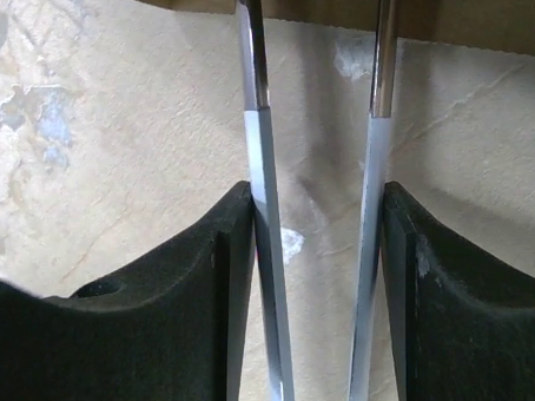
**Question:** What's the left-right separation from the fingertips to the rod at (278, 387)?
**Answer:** 13 mm left

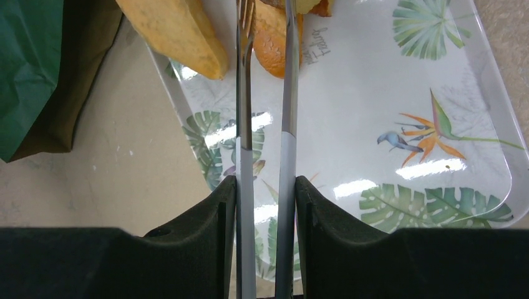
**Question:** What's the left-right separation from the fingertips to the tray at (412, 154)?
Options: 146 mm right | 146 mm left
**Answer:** 146 mm right

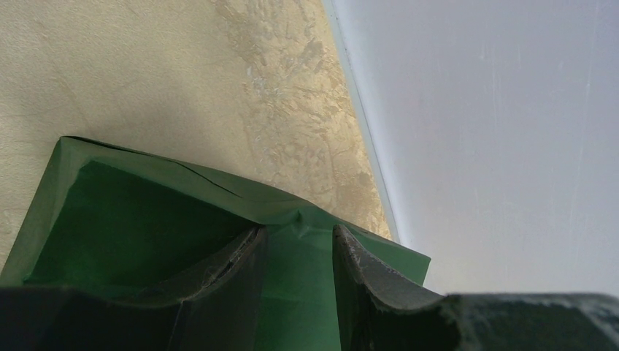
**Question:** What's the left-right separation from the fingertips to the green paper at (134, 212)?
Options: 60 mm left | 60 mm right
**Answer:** 60 mm left

